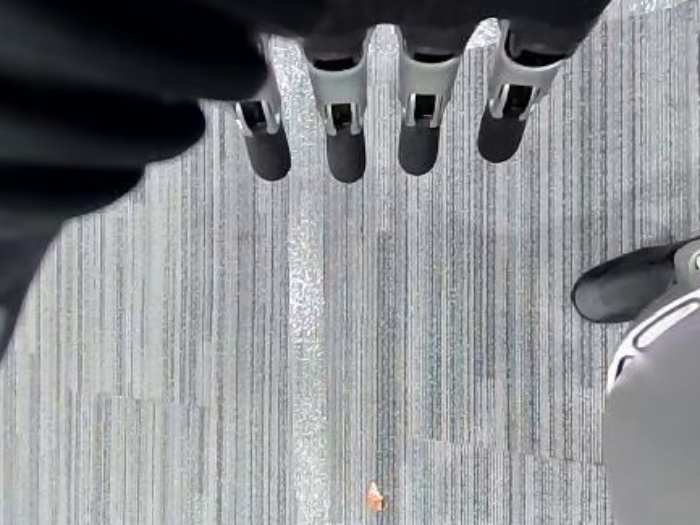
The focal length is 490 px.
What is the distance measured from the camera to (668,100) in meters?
0.532

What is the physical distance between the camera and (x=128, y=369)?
2.504ft

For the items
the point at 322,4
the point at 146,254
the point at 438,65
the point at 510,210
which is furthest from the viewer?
the point at 146,254

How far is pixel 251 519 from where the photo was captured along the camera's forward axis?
0.716m

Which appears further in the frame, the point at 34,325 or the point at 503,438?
the point at 34,325

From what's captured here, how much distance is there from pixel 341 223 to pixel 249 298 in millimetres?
172

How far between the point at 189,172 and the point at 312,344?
309 mm

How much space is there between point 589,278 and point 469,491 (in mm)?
299

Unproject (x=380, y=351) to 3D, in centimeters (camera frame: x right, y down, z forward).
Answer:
(3.9, 11.5, 63.8)

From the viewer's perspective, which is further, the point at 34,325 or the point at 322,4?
the point at 34,325

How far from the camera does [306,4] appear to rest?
0.065 m

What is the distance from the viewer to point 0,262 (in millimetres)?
72

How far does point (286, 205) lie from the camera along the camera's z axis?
2.177 feet

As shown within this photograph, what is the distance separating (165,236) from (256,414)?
29.4 cm

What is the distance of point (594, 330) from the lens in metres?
0.561

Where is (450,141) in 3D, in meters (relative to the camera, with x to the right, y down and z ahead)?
(0.121, -0.148, 0.595)

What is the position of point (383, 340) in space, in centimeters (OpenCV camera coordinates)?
(4.3, 10.0, 63.5)

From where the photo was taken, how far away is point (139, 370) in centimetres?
75.7

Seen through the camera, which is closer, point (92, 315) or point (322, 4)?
point (322, 4)

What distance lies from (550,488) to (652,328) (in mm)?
487

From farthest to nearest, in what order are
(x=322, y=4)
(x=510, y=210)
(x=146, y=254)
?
(x=146, y=254)
(x=510, y=210)
(x=322, y=4)

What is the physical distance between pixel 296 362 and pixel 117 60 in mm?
639

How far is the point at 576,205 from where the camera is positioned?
0.562m
